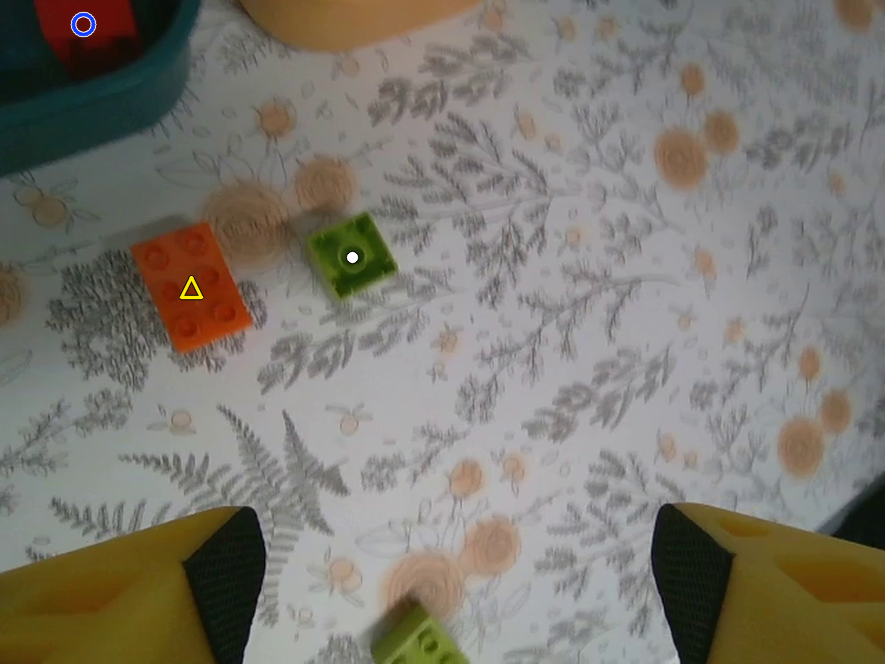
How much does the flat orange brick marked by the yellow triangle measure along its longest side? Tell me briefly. 4.8cm or so.
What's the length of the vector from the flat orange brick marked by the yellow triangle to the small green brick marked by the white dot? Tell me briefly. ~6.8cm
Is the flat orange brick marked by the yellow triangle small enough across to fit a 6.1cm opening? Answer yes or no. Yes.
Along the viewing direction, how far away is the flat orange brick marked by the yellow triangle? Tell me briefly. Somewhere near 22.1cm.
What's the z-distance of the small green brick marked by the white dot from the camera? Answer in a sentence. It's about 24.3cm away.
